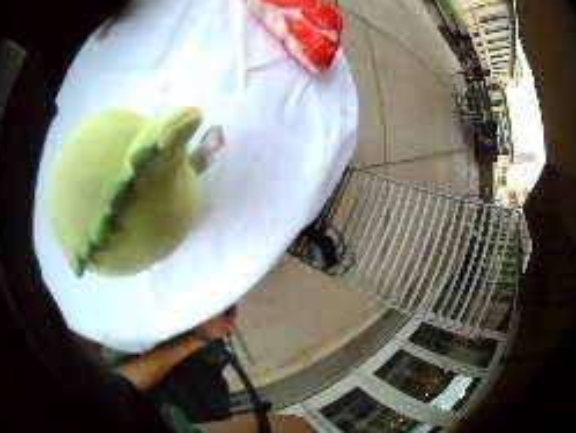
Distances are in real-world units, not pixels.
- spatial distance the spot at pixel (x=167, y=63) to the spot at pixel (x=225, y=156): 0.123 metres
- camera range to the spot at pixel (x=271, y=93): 0.168 metres
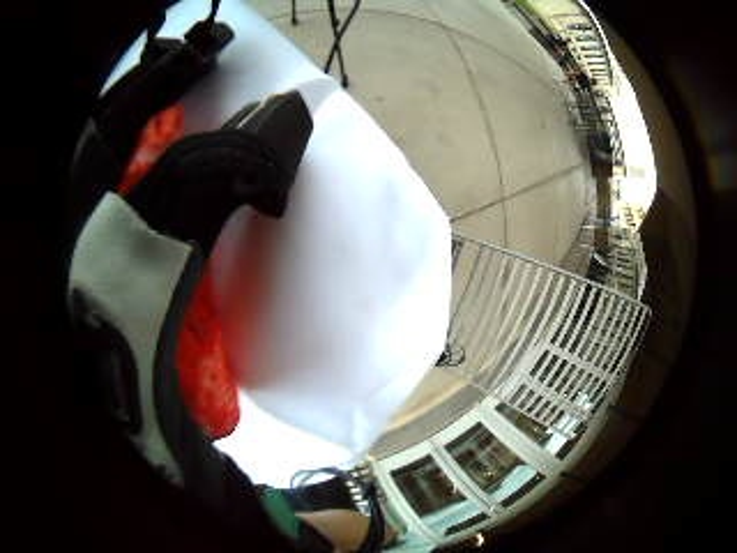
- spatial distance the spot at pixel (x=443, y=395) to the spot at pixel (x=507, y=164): 2.181 metres
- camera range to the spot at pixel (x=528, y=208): 1.228 metres
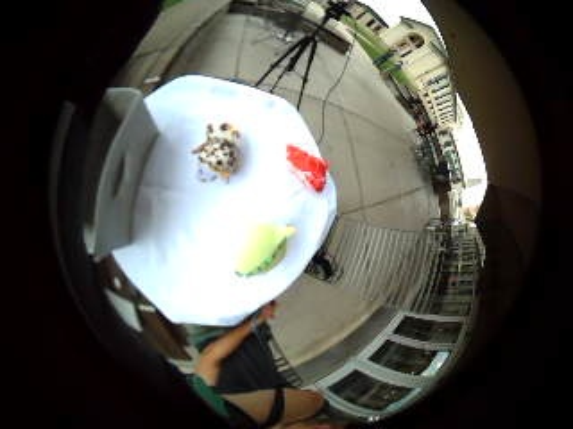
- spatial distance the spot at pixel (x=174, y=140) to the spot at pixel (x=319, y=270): 1.006 metres
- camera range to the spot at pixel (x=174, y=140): 0.264 metres
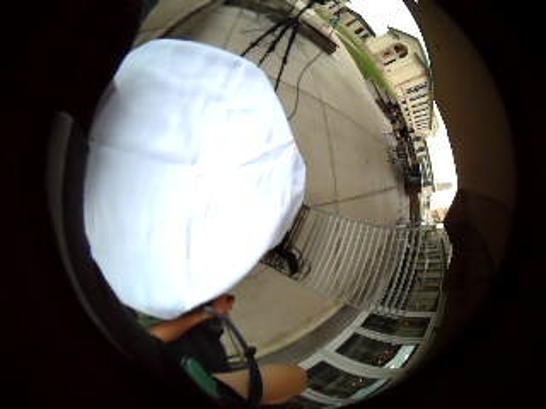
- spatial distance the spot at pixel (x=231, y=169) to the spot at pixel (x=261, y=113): 0.173 metres
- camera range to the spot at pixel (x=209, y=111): 0.242 metres
